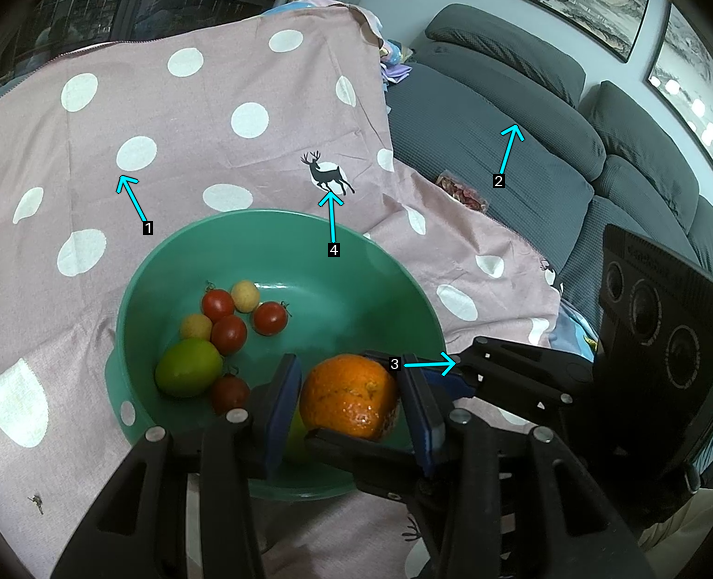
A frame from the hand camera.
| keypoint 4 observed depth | 45.5 centimeters |
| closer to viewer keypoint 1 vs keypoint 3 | Keypoint 3 |
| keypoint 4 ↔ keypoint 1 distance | 33.6 centimeters |
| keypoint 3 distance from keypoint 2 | 78.1 centimeters |
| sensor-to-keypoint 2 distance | 59.9 centimeters |
